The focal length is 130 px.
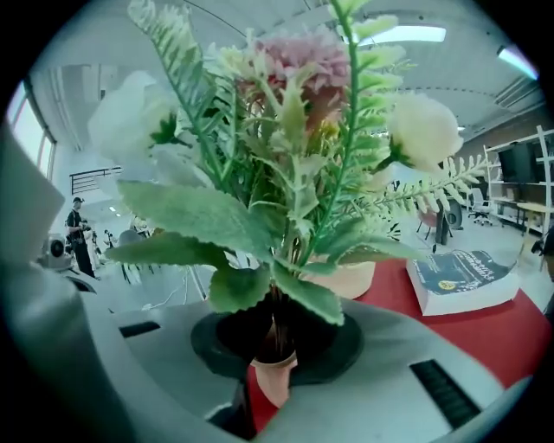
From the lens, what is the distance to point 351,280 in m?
0.23

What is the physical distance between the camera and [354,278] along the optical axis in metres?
0.22

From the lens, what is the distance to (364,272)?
22.2cm
